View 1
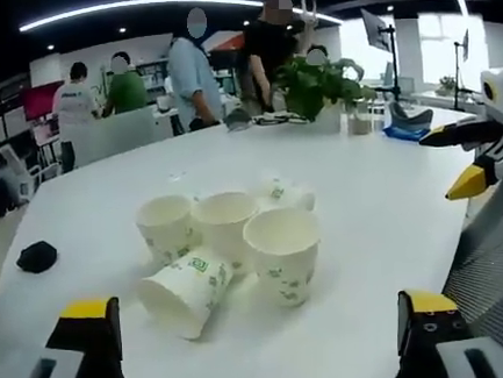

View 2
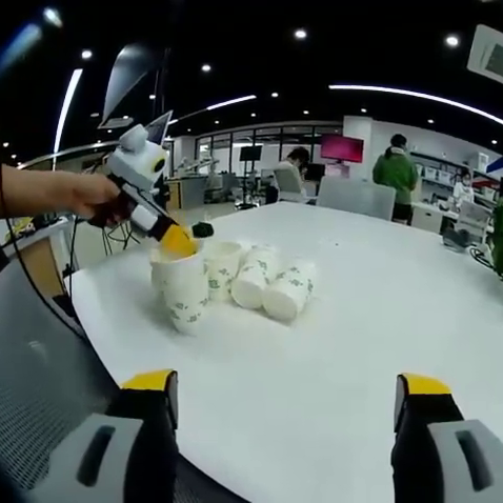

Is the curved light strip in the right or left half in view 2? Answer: Right.
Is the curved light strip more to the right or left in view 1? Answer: Left.
